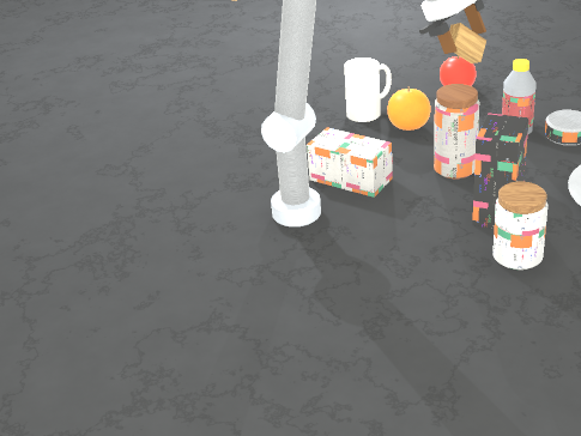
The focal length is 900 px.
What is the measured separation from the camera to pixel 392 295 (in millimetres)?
1329

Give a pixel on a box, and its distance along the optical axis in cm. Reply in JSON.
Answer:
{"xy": [350, 162], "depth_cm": 153.9}

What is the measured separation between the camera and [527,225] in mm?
1301

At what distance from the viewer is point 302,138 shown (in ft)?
4.653

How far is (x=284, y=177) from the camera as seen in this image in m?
1.463

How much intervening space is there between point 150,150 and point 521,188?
753 millimetres

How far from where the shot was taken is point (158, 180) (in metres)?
1.656

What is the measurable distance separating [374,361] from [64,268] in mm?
540

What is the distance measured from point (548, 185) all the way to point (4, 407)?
3.087 ft

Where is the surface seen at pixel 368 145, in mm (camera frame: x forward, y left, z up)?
(1553, -135, 126)

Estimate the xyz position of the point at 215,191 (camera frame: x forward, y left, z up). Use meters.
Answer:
(1.610, 0.134, 0.048)

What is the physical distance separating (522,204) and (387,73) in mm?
586

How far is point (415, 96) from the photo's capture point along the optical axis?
1695mm

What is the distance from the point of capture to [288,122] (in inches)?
54.51

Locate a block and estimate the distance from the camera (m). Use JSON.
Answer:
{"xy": [467, 43], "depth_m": 1.196}

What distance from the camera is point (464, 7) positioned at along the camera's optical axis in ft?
3.824

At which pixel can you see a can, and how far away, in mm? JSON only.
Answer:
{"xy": [568, 127], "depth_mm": 1631}
